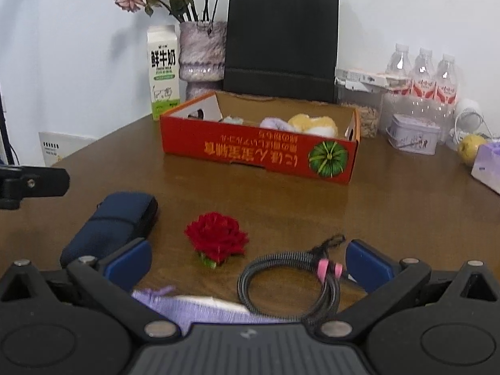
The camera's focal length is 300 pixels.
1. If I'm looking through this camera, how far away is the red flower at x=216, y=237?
From the lens, the red flower at x=216, y=237 is about 28.1 centimeters away.
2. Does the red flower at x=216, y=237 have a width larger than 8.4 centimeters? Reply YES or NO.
NO
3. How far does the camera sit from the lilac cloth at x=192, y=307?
The distance from the camera to the lilac cloth at x=192, y=307 is 21.3 centimeters.
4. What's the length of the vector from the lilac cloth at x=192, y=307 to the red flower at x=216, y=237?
The lilac cloth at x=192, y=307 and the red flower at x=216, y=237 are 8.2 centimeters apart.
